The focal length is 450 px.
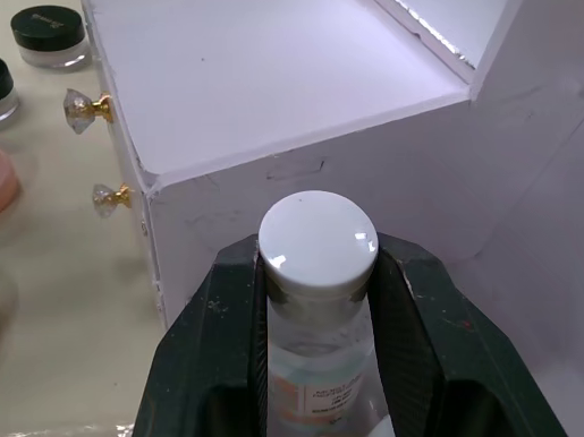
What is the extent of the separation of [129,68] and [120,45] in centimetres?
1.6

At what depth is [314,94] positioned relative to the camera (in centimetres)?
15.3

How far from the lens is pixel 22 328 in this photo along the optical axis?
207 millimetres

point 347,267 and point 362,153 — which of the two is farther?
point 362,153

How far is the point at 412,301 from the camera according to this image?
7.0cm

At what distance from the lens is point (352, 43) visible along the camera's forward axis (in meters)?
0.18

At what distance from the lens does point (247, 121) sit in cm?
14.0

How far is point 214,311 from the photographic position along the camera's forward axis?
0.07 metres

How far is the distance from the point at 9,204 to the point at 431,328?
26.1 centimetres

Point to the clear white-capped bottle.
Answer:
[316, 280]

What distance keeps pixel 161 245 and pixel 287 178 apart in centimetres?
4.3

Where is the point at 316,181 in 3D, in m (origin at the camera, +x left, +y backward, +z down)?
(-0.008, -0.141, -0.012)

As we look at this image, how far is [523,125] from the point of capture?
17.0cm

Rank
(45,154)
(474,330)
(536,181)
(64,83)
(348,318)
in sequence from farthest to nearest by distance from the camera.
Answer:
(64,83) > (45,154) > (536,181) > (348,318) > (474,330)

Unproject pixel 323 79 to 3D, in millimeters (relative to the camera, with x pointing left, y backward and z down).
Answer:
(-11, -160, -50)

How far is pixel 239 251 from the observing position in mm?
85

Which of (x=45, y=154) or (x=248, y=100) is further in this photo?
(x=45, y=154)

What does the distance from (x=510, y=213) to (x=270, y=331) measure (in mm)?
156
